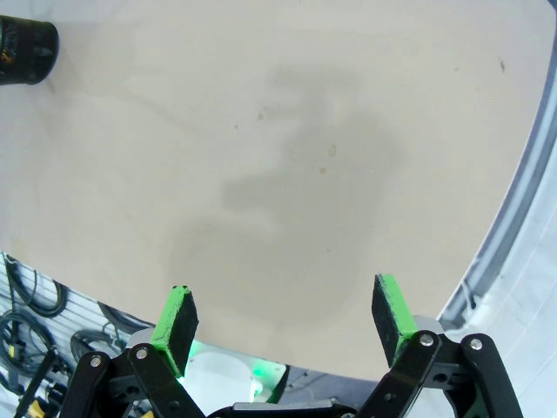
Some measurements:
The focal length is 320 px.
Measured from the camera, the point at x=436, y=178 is 316 mm away.
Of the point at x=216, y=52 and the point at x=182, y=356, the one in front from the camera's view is the point at x=182, y=356.
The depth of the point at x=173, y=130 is 301 mm.
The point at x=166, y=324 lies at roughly 109 mm from the camera.
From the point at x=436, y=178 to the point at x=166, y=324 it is 309 mm.
